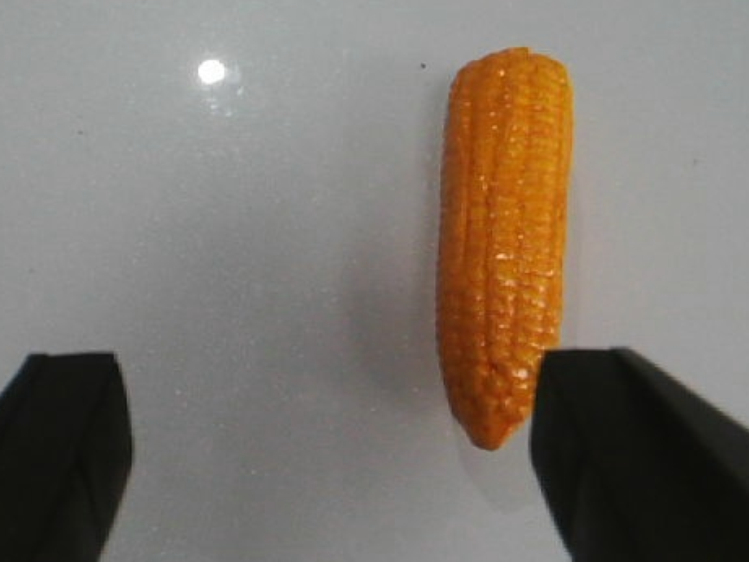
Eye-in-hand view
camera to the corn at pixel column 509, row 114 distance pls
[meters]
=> around 0.27 meters
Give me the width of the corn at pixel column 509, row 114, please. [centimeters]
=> around 4 centimeters
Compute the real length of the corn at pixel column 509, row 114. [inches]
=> around 5 inches
